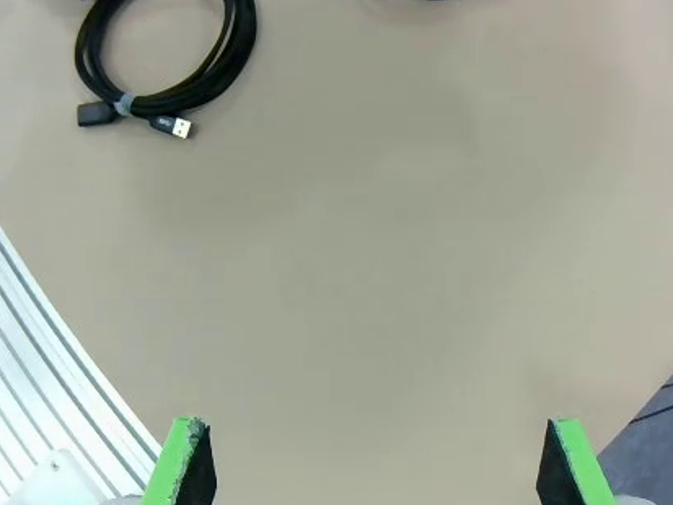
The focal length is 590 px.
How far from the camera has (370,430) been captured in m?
0.373

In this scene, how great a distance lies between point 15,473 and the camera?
54.7 centimetres

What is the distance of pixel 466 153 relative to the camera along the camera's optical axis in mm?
395

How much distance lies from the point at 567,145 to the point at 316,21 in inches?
8.11

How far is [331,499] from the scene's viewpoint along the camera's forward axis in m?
0.369

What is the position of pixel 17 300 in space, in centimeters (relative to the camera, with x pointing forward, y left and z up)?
(57.8, 35.0, -4.8)

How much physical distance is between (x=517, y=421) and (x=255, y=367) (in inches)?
7.04

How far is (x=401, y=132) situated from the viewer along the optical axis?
402 mm

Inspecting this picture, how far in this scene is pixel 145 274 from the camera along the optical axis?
0.408m

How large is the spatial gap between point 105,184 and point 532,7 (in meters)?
0.351

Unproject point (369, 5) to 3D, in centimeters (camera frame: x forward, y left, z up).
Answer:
(42.2, -2.4, 18.8)

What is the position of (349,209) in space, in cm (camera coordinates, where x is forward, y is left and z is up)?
(39.8, -0.9, 2.9)

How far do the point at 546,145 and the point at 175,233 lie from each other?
0.269 metres

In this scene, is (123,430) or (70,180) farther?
(123,430)

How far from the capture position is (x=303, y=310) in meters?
0.390

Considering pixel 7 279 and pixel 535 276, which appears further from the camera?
pixel 7 279

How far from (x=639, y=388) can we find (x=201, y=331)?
1.001 feet

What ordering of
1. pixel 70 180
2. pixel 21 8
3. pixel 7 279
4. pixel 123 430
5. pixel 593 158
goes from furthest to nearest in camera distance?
pixel 7 279, pixel 123 430, pixel 21 8, pixel 70 180, pixel 593 158

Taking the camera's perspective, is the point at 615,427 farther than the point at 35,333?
No

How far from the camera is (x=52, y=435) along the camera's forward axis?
548mm

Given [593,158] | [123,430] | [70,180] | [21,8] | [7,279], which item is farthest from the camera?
[7,279]

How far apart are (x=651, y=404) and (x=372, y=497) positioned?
3.345 ft

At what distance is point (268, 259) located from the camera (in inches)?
15.70
